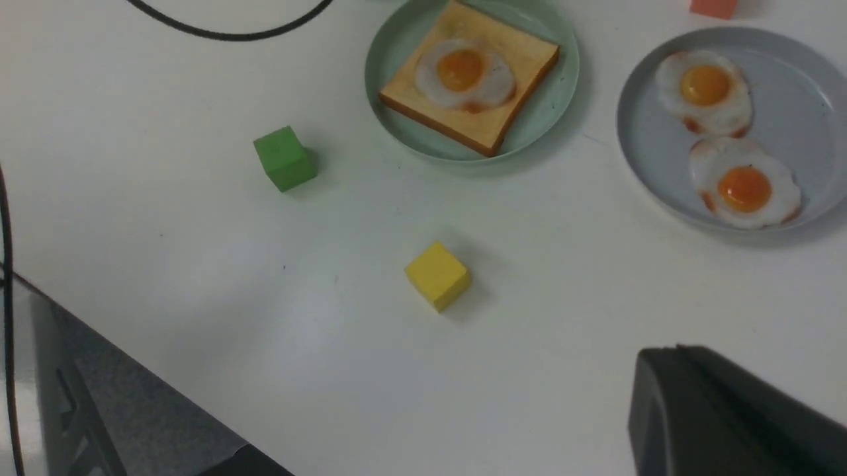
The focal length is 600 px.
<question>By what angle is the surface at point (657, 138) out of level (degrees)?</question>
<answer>1</answer>
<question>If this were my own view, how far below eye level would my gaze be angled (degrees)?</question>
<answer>66</answer>
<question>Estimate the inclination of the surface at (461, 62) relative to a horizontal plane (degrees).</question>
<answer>2</answer>
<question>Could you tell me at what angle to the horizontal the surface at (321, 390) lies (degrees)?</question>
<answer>0</answer>
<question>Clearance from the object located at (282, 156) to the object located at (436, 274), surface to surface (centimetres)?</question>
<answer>13.1</answer>
